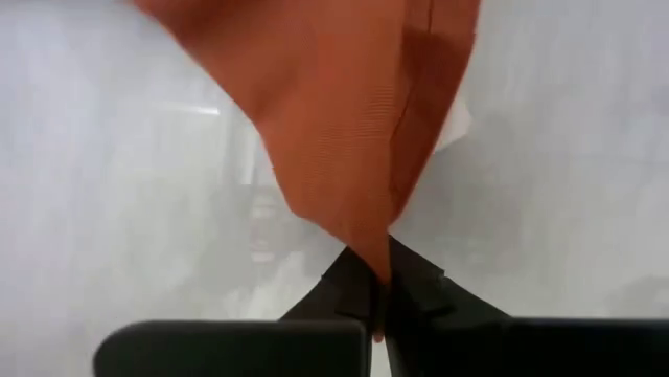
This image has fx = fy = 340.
distance camera the towel at (376, 263)
Give it in meters. Reply in plain English.
The towel at (376, 263) has a depth from the camera of 0.085 m.
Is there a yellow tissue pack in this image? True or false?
False.
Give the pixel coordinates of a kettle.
No kettle in view, so I can't say.
Is the surface at (76, 138) located more distant from the camera compared to the surface at (370, 266)? True or false?
True.
Checking: how far is the surface at (624, 182) from my camera right now? Give it in meters. Reply in plain English.
The distance between the lens and the surface at (624, 182) is 0.125 m.
